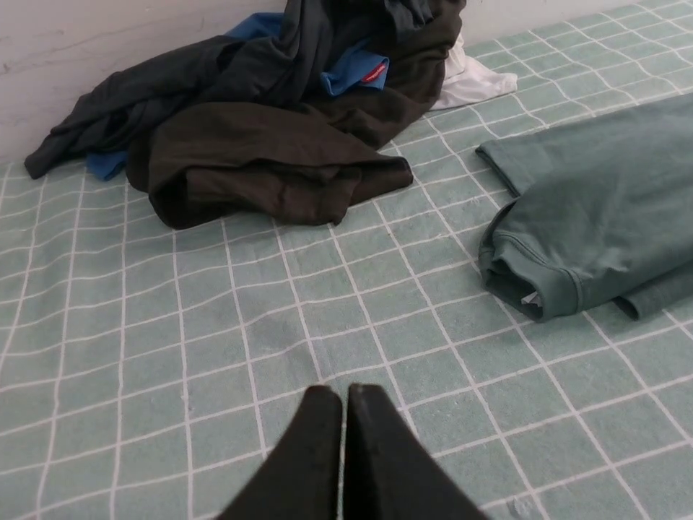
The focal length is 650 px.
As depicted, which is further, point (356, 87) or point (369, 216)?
point (356, 87)

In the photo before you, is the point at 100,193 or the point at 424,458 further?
the point at 100,193

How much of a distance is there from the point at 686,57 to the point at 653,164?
292 mm

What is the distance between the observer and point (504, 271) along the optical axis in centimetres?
48.9

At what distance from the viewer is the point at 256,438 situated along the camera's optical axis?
0.419 meters

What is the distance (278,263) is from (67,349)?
18.2 centimetres

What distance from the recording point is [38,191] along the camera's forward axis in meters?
0.726

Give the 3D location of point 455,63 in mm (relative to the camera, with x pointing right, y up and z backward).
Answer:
(125, 226, -760)

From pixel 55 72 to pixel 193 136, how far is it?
0.261m

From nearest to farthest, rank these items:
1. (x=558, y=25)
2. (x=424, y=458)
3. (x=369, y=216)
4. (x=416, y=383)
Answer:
(x=424, y=458), (x=416, y=383), (x=369, y=216), (x=558, y=25)

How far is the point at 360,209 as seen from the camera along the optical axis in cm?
60.0

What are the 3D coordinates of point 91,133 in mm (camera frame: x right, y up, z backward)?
(-285, 141, -726)

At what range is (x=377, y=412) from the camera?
0.339 feet

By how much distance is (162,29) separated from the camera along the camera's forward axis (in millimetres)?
773

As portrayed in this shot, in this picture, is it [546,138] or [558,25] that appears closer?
[546,138]

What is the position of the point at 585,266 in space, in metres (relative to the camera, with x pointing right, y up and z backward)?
(0.167, -0.004, -0.460)

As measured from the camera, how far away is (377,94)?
71.1 cm

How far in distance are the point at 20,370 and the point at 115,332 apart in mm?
75

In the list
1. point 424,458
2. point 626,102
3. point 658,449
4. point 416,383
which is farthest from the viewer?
point 626,102

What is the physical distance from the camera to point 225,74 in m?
0.677

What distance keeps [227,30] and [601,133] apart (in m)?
0.450

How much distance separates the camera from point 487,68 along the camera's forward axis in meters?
0.777

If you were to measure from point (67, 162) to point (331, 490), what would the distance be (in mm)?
772
